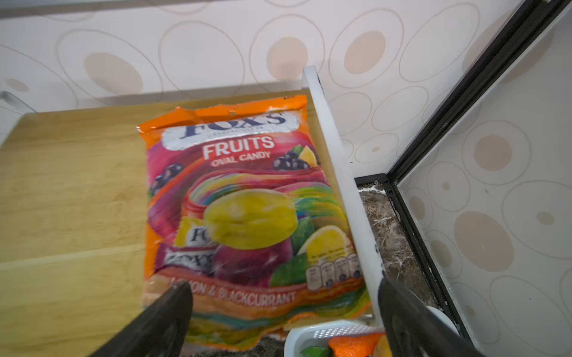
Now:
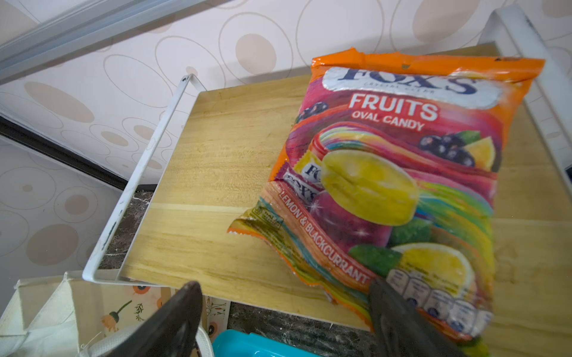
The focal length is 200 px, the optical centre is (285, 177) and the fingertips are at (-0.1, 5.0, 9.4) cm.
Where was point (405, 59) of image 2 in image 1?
[229, 108]
